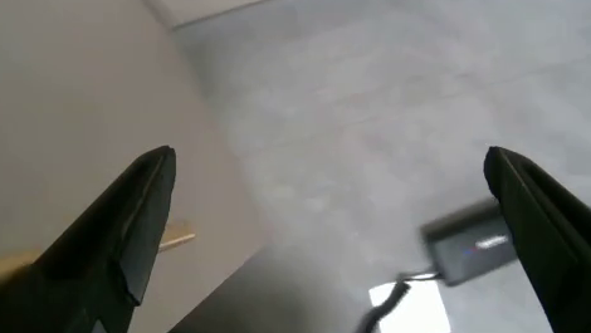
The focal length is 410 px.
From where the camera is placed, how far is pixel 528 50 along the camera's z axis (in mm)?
801

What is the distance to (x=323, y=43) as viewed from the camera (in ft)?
2.647

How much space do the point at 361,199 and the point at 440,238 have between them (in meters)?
0.159

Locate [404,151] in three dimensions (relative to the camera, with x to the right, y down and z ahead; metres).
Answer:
(0.210, -0.029, 0.796)

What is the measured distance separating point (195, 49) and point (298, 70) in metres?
0.204

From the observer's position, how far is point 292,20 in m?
0.809

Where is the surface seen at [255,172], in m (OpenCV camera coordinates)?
(-0.076, 0.013, 0.797)

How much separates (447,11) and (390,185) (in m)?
0.361

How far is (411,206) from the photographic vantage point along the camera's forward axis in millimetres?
783

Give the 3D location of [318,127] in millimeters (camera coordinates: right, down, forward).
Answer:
(45, -75, 804)

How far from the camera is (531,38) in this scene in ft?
2.633

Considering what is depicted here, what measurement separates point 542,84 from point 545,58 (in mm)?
53

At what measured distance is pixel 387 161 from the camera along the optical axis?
0.795m

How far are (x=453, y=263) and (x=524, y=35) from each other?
0.469 m

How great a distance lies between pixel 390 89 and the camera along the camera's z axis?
80.5cm

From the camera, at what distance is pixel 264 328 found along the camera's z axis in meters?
0.768

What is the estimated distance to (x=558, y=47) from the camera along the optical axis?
80.0 centimetres

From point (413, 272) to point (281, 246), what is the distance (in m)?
0.251
